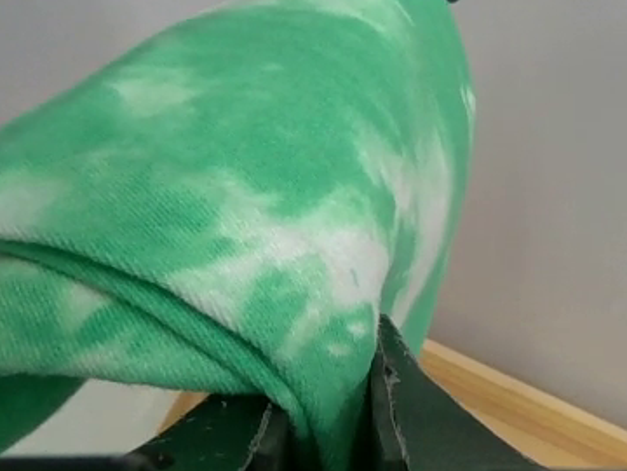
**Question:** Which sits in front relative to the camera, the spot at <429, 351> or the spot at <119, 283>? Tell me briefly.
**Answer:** The spot at <119, 283>, it seems.

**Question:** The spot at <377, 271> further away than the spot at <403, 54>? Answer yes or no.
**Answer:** no

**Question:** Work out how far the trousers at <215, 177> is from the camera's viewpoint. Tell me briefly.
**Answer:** The depth is 4.3 inches.

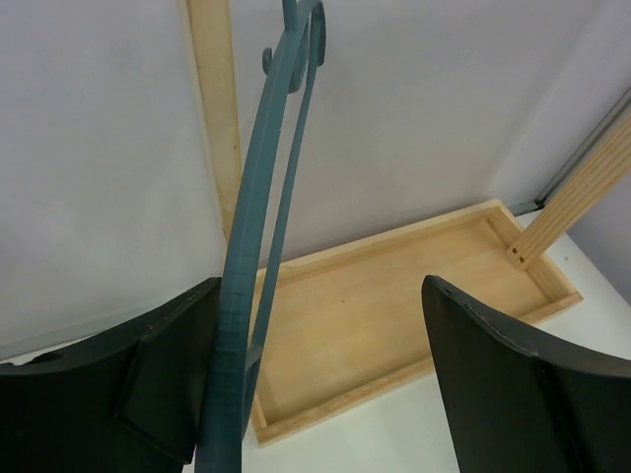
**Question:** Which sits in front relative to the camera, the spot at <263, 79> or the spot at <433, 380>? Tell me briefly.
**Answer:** The spot at <263, 79>, it seems.

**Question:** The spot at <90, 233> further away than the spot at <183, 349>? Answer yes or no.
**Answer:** yes

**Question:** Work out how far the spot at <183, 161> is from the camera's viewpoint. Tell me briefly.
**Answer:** The depth is 16.8 inches.

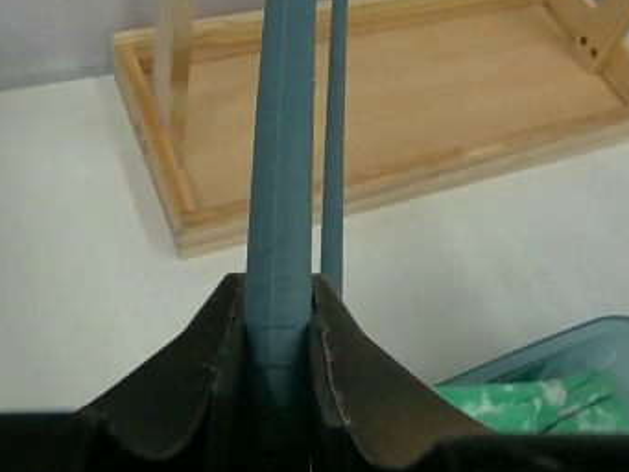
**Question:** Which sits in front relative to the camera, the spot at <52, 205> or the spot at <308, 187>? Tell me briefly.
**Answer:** The spot at <308, 187>, it seems.

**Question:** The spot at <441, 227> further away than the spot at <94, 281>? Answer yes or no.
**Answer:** yes

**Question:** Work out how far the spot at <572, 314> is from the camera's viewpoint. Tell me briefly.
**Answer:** The depth is 27.1 inches.

